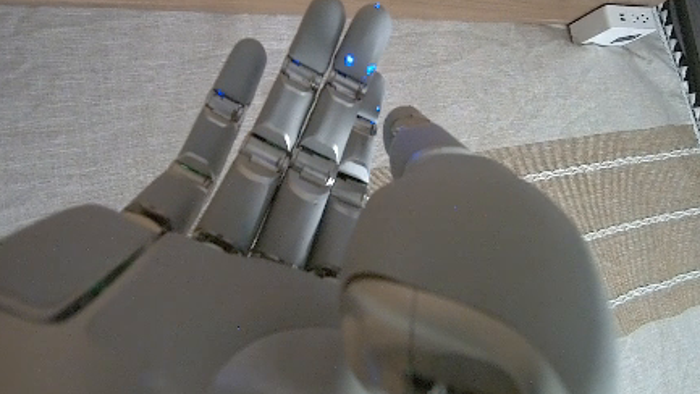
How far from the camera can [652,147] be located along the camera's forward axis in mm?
752

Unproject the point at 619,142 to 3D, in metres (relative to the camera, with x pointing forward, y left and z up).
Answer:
(0.719, -0.511, 0.099)

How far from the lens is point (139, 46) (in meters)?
0.421

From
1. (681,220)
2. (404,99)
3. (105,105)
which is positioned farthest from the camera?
(681,220)

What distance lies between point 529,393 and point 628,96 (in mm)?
908

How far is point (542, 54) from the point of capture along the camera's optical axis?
0.691 metres

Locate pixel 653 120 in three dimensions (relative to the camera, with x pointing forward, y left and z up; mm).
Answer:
(768, -612, 147)

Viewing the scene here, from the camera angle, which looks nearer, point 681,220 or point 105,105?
point 105,105

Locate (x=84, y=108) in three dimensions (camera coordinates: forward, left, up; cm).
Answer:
(39.0, 30.8, 9.5)

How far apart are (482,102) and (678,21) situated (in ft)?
1.906

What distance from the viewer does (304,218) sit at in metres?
0.115

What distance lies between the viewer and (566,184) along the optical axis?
0.655 m

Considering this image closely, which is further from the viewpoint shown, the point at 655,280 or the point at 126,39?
the point at 655,280

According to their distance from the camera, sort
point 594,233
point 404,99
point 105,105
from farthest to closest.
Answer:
point 594,233 → point 404,99 → point 105,105

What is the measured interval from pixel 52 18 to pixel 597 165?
86.4 cm

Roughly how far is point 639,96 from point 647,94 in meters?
0.027

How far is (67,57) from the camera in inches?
15.21

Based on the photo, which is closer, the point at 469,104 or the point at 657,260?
the point at 469,104

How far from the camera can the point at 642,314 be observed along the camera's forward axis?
68.2 centimetres

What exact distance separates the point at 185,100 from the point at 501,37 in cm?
55.8

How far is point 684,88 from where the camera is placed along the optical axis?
823mm

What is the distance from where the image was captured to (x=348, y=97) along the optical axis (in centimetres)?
12.0

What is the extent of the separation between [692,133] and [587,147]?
315 millimetres
